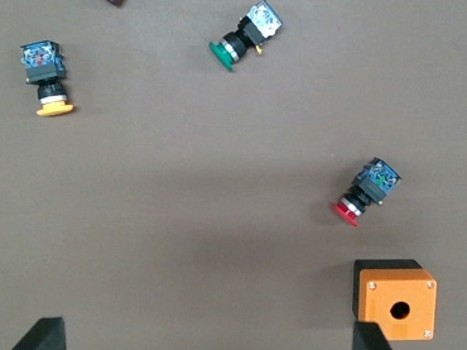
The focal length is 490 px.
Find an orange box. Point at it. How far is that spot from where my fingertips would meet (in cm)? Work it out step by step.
Where the fingertips would meet: at (213, 331), depth ≈ 16.4 cm
Orange box: at (395, 289), depth ≈ 53.1 cm
Ahead = object depth − fingertip depth = 53.1 − 16.4 = 36.7 cm
Right of the fingertips ≈ 17.5 cm
Down from the fingertips ≈ 8.9 cm
Total distance = √(ahead² + right² + down²) = √(36.7² + 17.5² + 8.9²) = 41.6 cm
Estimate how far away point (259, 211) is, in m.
0.581
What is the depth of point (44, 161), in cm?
57.3
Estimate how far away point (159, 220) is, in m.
0.583
